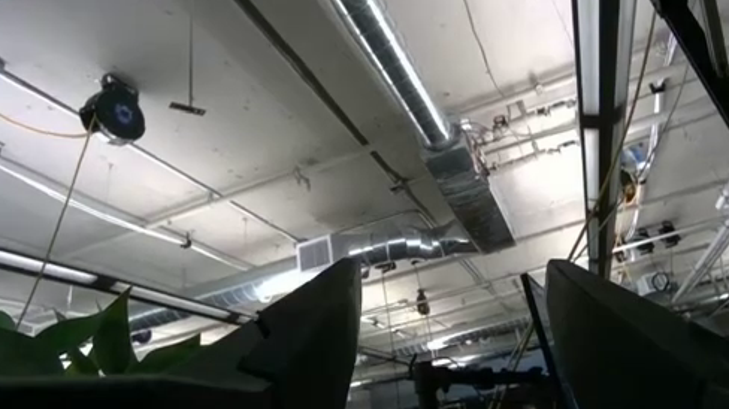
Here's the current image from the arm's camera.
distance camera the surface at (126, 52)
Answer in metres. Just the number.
2.36
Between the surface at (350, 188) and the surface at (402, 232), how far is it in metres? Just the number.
0.52
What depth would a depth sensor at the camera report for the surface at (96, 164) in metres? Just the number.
3.07
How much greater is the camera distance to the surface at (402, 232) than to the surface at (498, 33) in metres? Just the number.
1.28
